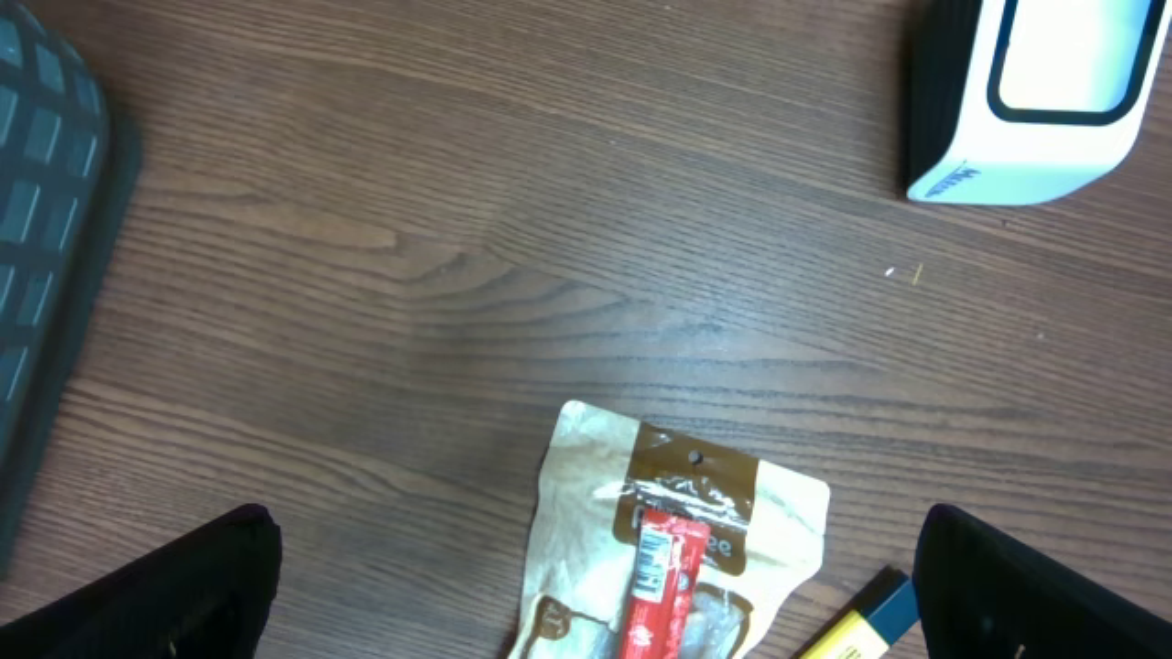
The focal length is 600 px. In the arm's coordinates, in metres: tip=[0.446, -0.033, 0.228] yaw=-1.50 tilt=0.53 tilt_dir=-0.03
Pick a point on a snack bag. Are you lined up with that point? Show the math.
Snack bag: at (625, 467)
Spot straight below the gripper: (563, 422)
Offset right in the picture ≈ 0.032 m
Offset up in the picture ≈ -0.023 m
Picture right, in the arm's axes = (cos(yaw), sin(yaw)) = (cos(-1.50), sin(-1.50)) = (0.071, -0.997)
Picture up, in the arm's axes = (-sin(yaw), cos(yaw)) = (0.997, 0.071)
Move = offset right * picture right + offset up * picture up = 0.032 * (0.071, -0.997) + (-0.023) * (0.997, 0.071) = (-0.021, -0.034) m
New position = tip + move = (0.446, -0.033) + (-0.021, -0.034) = (0.425, -0.067) m
Length of the move = sqrt((-0.021)^2 + (-0.034)^2) = 0.040 m
Lined up (within 0.02 m)? 0.040 >= 0.02, so no
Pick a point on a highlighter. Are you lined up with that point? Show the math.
Highlighter: at (872, 625)
Spot straight below the gripper: (563, 422)
Offset right in the picture ≈ 0.164 m
Offset up in the picture ≈ -0.106 m
Picture right, in the arm's axes = (cos(yaw), sin(yaw)) = (cos(-1.50), sin(-1.50)) = (0.071, -0.997)
Picture up, in the arm's axes = (-sin(yaw), cos(yaw)) = (0.997, 0.071)
Move = offset right * picture right + offset up * picture up = 0.164 * (0.071, -0.997) + (-0.106) * (0.997, 0.071) = (-0.094, -0.171) m
New position = tip + move = (0.446, -0.033) + (-0.094, -0.171) = (0.352, -0.204) m
Length of the move = sqrt((-0.094)^2 + (-0.171)^2) = 0.195 m
Lined up (within 0.02 m)? 0.195 >= 0.02, so no
